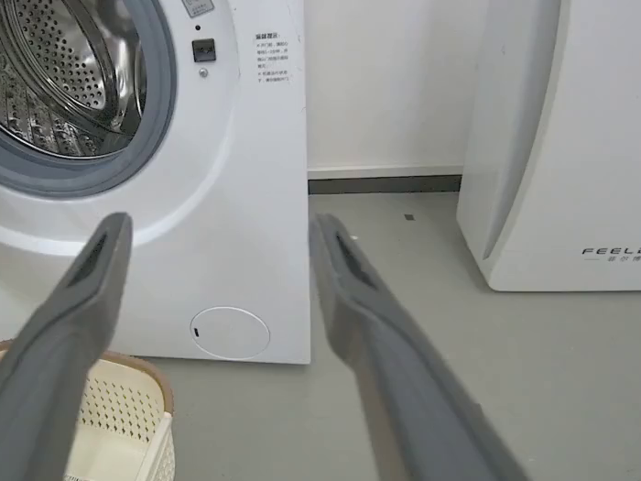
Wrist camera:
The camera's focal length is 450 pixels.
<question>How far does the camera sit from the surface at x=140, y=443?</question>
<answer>About 58.1 centimeters.</answer>
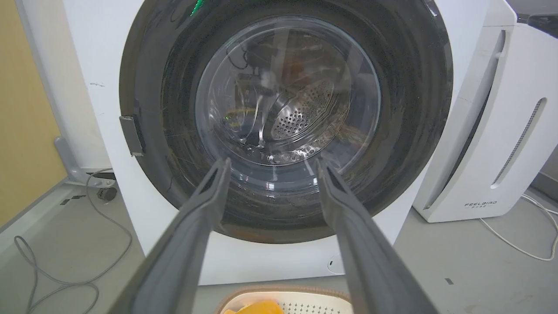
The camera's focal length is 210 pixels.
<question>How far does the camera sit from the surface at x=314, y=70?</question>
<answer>About 35.6 centimeters.</answer>
